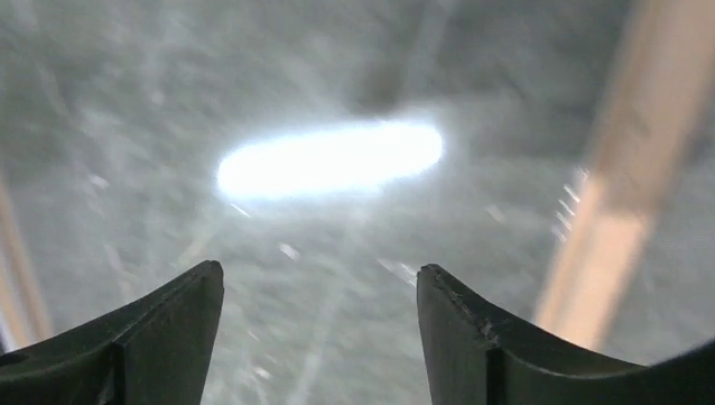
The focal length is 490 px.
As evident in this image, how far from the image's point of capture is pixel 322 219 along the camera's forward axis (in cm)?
22.2

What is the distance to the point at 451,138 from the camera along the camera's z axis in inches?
7.37

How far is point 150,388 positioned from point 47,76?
205 mm

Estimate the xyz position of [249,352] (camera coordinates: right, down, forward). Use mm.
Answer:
(-64, 88, 281)

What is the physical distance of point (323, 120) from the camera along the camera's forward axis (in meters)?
0.20

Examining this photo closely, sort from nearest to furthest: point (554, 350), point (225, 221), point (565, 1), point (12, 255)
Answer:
point (554, 350), point (565, 1), point (225, 221), point (12, 255)

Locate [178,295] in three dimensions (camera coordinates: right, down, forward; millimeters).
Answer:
(-41, 21, 110)

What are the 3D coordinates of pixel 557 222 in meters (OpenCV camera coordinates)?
(0.077, 0.008, 0.189)

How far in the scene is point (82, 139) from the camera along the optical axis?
244mm

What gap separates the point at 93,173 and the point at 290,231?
11.5cm

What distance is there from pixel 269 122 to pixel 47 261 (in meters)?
0.20

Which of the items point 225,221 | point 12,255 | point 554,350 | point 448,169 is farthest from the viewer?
point 12,255

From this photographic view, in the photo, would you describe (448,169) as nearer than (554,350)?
No

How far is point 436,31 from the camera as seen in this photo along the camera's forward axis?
171 mm

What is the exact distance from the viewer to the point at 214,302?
0.14m

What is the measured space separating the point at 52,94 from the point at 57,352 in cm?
20.7

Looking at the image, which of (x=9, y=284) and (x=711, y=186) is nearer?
(x=711, y=186)

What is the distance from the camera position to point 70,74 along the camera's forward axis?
22.7cm

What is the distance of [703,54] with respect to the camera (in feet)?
0.50

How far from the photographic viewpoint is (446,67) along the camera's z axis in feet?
0.58

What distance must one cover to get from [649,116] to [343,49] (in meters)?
0.11

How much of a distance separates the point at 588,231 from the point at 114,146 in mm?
220

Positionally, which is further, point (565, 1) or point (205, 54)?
point (205, 54)
